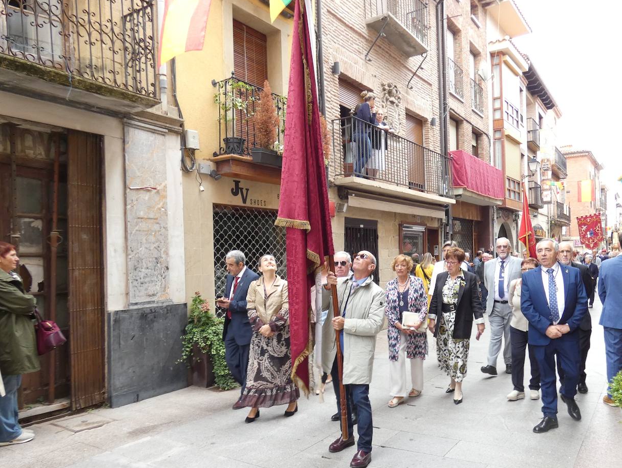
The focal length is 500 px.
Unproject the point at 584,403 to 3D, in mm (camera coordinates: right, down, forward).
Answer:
(3055, 1886, 5517)

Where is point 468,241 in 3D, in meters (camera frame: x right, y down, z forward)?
(5.66, 0.26, 18.02)

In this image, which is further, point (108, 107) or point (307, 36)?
point (108, 107)

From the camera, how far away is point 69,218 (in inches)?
227

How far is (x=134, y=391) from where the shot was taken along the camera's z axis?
6058mm

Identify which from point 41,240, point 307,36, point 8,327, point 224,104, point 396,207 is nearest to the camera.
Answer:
point 307,36

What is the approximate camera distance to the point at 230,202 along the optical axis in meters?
7.80

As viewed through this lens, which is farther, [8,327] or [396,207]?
[396,207]

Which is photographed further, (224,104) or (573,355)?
(224,104)

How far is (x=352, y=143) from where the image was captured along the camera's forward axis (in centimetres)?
1058

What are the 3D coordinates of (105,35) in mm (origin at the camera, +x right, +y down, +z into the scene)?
(-2492, -2401, 6186)

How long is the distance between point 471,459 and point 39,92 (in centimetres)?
549

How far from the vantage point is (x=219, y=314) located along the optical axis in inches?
303

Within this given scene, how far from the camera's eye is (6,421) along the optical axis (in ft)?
15.3

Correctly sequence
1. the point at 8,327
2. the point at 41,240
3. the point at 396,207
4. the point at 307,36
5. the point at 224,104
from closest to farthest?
the point at 307,36 < the point at 8,327 < the point at 41,240 < the point at 224,104 < the point at 396,207

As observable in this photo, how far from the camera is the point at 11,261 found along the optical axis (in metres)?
4.73

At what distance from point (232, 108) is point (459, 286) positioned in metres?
4.18

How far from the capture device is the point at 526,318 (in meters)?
5.06

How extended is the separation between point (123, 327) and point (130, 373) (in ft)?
1.88

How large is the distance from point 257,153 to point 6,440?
185 inches

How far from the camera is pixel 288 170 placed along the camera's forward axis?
366 centimetres

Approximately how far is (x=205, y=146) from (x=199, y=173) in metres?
0.45

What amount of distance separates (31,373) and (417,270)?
641 centimetres
